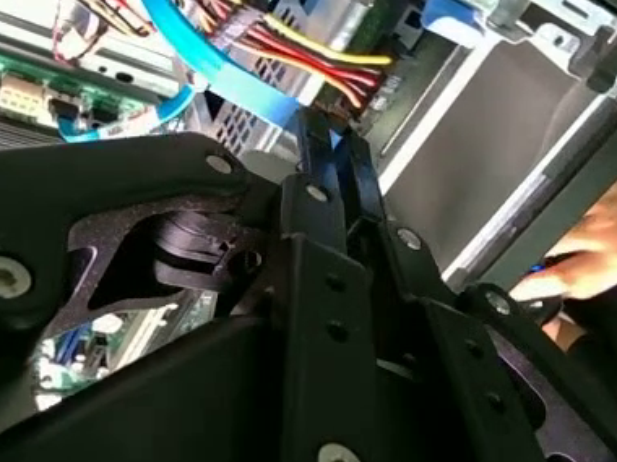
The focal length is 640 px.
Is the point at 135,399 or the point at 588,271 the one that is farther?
the point at 588,271

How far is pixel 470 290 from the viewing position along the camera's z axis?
0.126 meters

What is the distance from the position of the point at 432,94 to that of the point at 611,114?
57 millimetres

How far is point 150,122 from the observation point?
11.01 inches

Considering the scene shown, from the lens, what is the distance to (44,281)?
7.2 centimetres

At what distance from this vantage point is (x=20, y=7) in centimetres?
28.9

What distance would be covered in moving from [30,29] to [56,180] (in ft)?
0.819

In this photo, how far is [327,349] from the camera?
8.1 cm

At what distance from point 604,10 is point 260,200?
121 millimetres

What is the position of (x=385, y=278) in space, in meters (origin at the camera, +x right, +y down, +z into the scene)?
(0.014, 0.008, 0.118)

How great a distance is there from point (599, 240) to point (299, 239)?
0.432m

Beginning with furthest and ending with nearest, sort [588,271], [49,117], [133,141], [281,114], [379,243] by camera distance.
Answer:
[588,271]
[49,117]
[281,114]
[379,243]
[133,141]

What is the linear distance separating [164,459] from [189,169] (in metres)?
0.052

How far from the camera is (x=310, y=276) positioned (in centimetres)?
9.2

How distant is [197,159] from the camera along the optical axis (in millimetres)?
110

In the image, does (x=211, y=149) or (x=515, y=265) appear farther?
(x=515, y=265)

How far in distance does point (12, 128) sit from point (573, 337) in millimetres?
674

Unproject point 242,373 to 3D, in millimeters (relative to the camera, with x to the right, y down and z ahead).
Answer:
(-8, 18, 82)

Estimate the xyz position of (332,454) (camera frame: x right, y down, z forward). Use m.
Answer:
(0.002, 0.023, 0.067)

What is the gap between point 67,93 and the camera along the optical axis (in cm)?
31.3

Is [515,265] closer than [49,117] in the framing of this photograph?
Yes

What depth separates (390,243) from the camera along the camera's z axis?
0.415ft

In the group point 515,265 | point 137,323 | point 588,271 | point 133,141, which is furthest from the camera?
point 588,271
